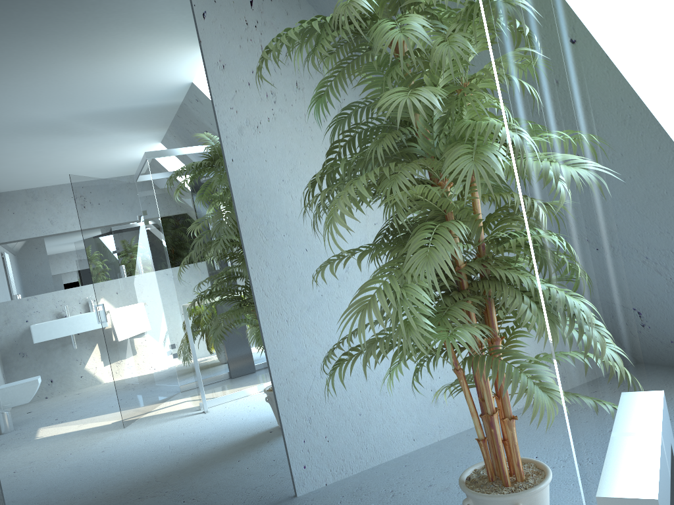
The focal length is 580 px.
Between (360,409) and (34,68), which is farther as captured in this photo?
(360,409)

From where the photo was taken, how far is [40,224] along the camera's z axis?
2298 mm

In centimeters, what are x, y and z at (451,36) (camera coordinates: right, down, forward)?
(28, -54, 145)

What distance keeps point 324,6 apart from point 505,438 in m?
2.07

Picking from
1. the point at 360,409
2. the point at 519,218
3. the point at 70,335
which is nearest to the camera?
the point at 519,218

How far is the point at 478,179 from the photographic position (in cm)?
137

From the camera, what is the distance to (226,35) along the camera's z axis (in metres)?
2.65

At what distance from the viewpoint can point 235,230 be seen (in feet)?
8.57

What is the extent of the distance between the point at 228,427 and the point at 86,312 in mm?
771

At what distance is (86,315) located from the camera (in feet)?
7.68

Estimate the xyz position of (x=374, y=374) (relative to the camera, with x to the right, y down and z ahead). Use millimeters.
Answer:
(183, 590, 2822)

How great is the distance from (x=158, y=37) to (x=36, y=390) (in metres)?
1.55

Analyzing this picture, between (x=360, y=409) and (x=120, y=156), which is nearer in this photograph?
(x=120, y=156)

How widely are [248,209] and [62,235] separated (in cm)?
77

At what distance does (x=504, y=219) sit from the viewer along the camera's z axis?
186 cm

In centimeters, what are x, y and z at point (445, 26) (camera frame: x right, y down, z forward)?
(32, -66, 171)

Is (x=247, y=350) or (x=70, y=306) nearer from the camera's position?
(x=70, y=306)

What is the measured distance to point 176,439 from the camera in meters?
2.44

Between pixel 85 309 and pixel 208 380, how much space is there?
1.92ft

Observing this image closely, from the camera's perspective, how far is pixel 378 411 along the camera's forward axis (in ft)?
9.23

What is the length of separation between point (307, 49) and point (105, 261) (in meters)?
1.17

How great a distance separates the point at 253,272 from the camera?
2.62m

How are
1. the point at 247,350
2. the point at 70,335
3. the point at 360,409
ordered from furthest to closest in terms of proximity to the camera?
the point at 360,409, the point at 247,350, the point at 70,335
